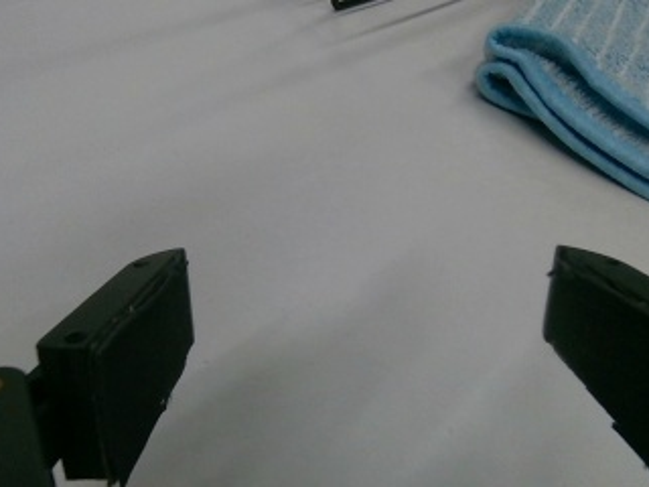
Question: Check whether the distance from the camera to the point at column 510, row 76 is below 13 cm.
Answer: No

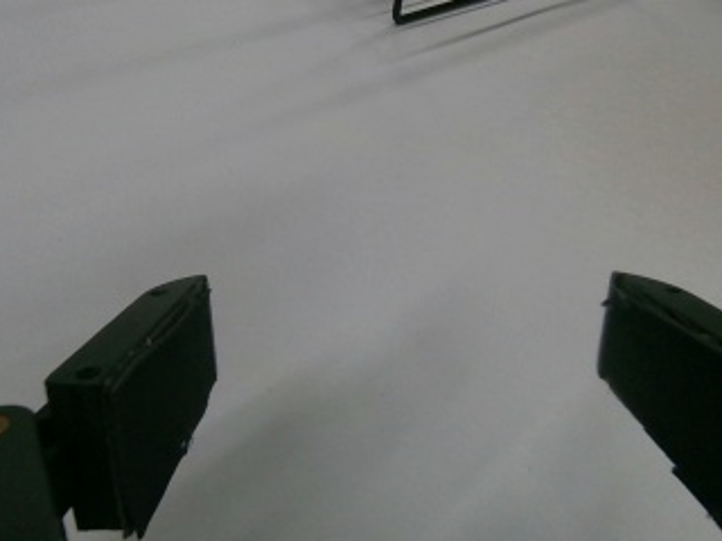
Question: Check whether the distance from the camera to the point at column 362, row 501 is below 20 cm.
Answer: Yes

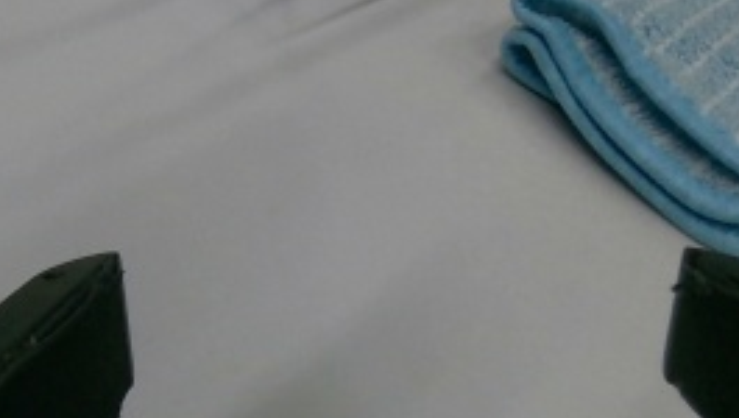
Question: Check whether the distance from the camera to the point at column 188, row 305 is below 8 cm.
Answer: No

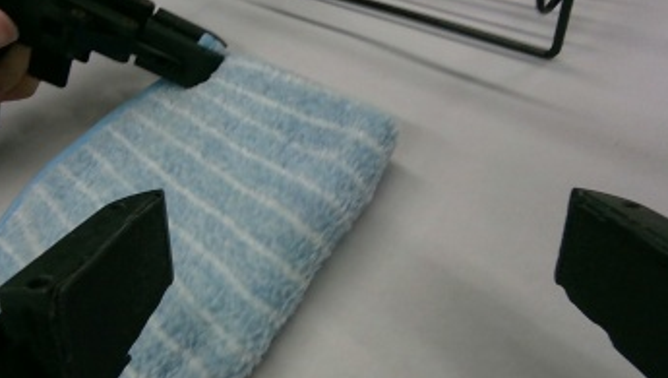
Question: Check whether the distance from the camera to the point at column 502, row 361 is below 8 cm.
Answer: No

